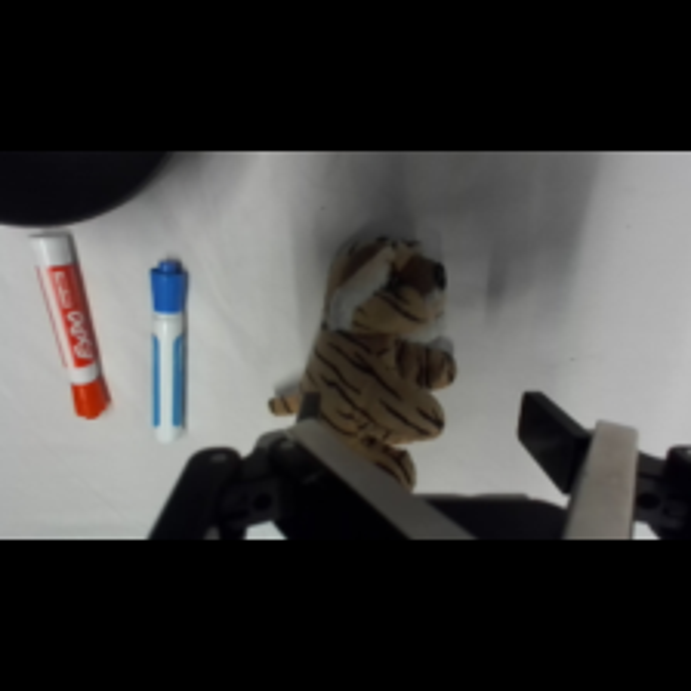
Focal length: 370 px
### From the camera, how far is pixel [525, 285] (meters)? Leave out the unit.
0.21

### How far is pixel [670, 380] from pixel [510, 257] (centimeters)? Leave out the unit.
13

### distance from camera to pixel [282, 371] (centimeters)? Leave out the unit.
24

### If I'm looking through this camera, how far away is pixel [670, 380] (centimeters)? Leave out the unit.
23

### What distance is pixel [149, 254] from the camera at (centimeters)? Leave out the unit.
22

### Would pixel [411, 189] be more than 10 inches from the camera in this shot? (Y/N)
N.

